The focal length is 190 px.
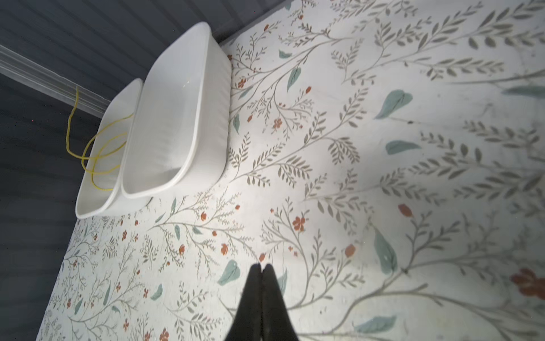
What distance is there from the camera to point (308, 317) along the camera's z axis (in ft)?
0.51

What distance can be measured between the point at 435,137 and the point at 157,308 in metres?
0.35

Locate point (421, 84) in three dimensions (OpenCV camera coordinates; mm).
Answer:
(135, -65, 162)

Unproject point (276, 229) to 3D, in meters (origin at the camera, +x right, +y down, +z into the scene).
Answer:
(0.014, 0.060, 0.195)

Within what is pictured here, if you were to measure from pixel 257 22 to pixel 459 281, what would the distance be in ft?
1.26

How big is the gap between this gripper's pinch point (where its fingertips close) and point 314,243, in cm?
9.2

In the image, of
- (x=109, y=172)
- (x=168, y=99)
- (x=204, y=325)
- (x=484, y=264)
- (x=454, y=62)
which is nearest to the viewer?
(x=484, y=264)

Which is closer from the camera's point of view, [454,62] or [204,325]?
[454,62]

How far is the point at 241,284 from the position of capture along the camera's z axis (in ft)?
0.65

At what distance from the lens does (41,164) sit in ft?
1.67

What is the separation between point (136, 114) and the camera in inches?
12.44

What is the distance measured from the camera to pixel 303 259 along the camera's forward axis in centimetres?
17.3

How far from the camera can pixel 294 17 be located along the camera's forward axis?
0.899ft

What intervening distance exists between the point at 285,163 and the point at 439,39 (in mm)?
169

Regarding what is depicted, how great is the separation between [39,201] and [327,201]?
0.72m

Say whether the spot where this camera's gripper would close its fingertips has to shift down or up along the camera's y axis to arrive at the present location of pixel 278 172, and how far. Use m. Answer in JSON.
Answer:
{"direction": "up", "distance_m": 0.044}

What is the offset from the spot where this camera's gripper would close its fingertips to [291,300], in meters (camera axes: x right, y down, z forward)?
(0.027, 0.060, 0.073)

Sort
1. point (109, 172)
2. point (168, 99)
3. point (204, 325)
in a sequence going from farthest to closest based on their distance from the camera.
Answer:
point (109, 172) > point (168, 99) > point (204, 325)

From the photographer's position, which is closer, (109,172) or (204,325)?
(204,325)

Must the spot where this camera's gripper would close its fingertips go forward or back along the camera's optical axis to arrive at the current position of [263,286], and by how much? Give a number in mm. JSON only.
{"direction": "back", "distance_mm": 18}

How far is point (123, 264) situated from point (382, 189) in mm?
404

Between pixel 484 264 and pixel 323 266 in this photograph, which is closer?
pixel 484 264

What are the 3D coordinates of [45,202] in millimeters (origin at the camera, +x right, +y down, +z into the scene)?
(-578, 91, 507)

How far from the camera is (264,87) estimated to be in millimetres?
266

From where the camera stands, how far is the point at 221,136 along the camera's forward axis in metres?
0.25

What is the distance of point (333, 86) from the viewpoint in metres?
0.21

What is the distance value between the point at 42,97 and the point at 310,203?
76.8cm
